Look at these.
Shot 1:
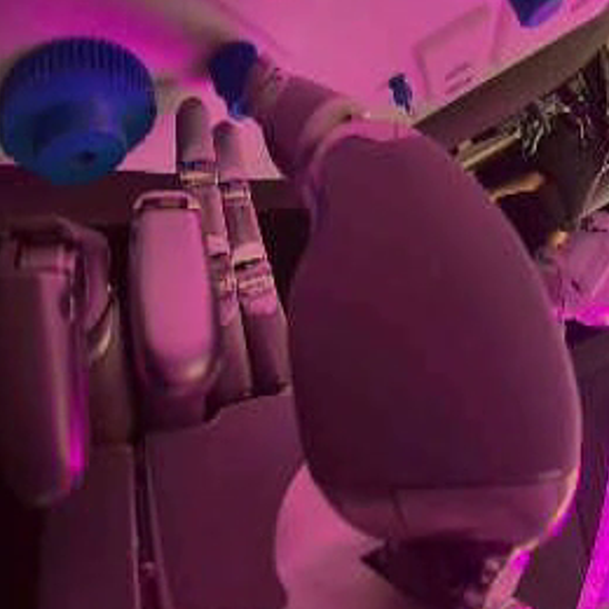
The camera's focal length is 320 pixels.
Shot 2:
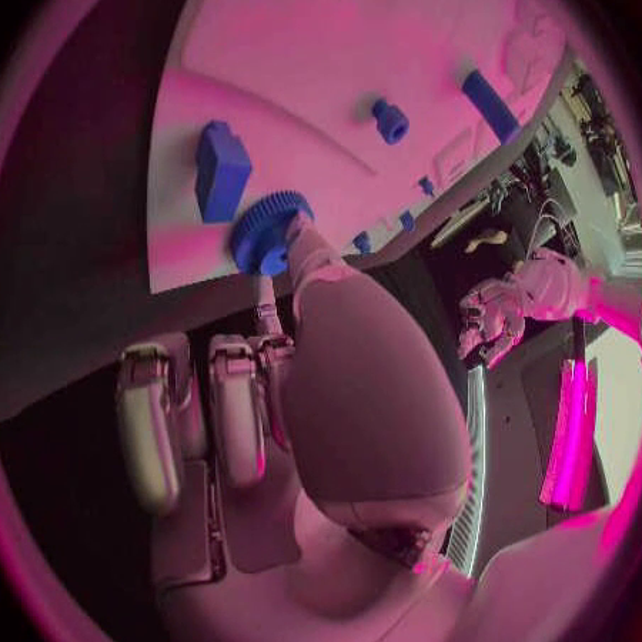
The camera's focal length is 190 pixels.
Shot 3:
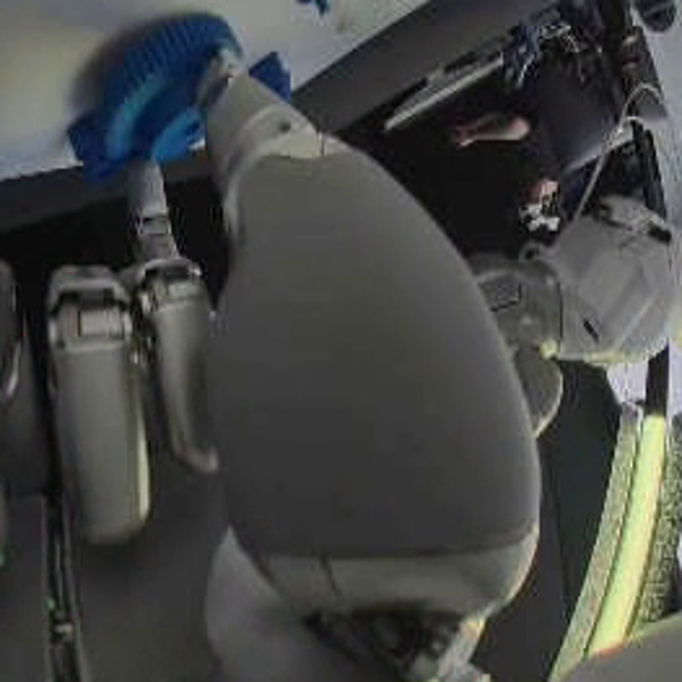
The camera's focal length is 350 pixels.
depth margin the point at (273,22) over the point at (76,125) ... 0.022m.
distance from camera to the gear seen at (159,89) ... 0.094m.
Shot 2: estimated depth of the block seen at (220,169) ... 0.044m.
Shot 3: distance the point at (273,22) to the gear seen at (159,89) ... 0.059m.
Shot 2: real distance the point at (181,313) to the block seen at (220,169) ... 0.164m.
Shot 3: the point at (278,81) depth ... 0.150m.
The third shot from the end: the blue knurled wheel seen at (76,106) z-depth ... 0.077m.
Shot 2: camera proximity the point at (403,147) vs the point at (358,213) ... The point at (403,147).
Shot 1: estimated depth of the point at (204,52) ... 0.100m.
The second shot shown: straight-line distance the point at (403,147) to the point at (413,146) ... 0.013m.
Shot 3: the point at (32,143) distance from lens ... 0.090m.
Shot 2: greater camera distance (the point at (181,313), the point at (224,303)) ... The point at (224,303).
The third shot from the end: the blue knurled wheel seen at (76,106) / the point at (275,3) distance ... 0.072m.
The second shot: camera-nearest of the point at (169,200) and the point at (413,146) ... The point at (169,200).
